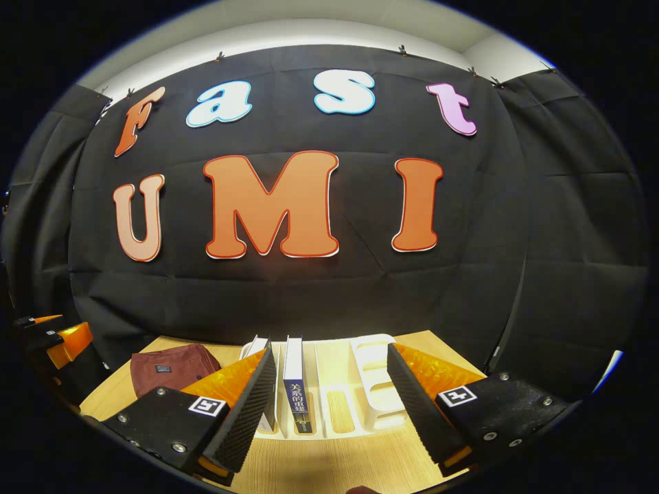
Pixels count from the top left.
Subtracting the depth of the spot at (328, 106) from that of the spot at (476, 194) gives ninety-two millimetres.
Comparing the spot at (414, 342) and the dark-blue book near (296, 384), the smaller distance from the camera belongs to the dark-blue book near (296, 384).
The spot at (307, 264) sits six hundred fifty-four millimetres from the camera.
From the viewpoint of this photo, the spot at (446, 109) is five hundred ninety-nine millimetres away.
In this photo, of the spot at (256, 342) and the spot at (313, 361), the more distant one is the spot at (313, 361).
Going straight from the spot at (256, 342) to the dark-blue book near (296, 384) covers one hundred forty-five millimetres.
